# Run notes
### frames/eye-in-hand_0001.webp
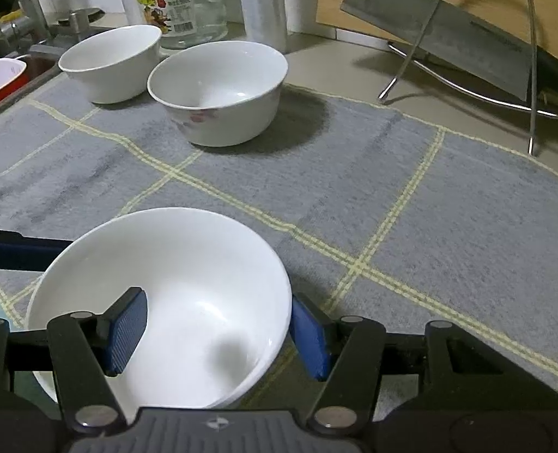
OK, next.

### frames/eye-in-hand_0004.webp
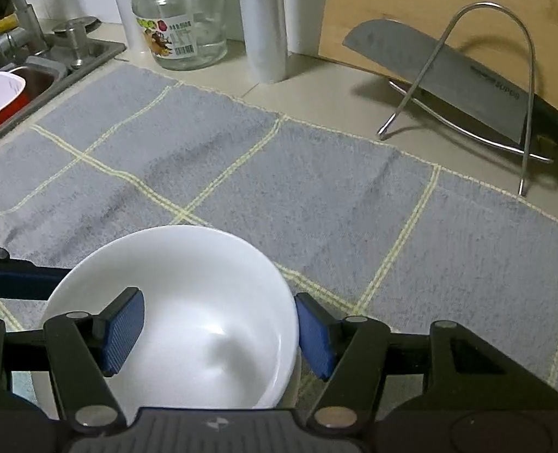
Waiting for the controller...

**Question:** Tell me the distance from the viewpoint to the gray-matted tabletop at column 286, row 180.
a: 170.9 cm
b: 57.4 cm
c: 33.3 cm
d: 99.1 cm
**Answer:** c

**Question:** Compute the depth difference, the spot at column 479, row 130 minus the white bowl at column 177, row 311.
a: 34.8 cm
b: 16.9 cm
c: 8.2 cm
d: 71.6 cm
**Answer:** b

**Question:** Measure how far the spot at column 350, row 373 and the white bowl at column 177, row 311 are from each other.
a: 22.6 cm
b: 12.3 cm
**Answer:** b

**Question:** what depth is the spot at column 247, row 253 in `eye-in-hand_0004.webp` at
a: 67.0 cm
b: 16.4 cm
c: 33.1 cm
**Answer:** b

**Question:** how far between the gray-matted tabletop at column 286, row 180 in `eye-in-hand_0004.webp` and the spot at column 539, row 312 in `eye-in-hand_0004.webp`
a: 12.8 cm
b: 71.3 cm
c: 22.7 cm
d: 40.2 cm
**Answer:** c

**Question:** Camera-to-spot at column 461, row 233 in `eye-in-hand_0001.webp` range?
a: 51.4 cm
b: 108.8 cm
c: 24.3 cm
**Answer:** c

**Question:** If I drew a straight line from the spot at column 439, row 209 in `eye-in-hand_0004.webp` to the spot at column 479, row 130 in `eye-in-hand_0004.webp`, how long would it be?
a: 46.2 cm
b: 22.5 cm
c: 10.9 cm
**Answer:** c

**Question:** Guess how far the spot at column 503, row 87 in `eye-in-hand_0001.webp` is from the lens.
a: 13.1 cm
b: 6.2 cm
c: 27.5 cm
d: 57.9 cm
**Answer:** c

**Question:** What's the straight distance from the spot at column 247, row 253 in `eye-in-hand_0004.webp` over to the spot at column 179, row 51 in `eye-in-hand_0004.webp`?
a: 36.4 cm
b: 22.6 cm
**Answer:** a

